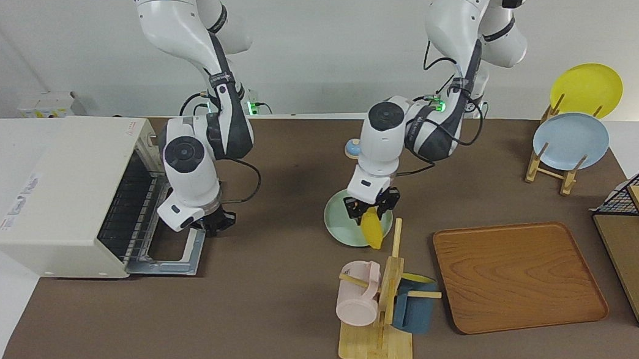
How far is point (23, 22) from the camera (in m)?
1.557
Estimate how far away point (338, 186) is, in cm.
108.5
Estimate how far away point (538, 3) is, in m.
1.603
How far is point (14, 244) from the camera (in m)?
0.744
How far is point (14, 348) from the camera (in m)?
0.811
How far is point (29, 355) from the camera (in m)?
0.805
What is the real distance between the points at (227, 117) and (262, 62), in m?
1.117
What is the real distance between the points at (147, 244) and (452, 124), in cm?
76.8
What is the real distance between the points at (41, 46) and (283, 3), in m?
1.098
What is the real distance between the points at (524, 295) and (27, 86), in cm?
228.9
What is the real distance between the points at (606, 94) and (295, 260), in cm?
100.5
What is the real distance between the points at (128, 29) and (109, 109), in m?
0.521
